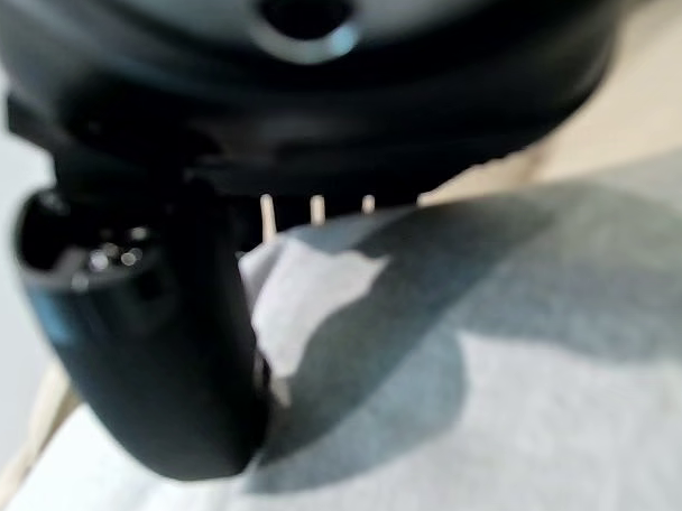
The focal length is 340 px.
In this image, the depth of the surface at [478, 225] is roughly 3.8 in.
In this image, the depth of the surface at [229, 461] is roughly 3.0 in.
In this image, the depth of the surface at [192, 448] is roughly 2.8 in.
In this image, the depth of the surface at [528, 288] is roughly 3.1 in.
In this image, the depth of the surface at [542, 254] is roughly 3.2 in.
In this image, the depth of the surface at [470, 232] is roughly 3.8 in.
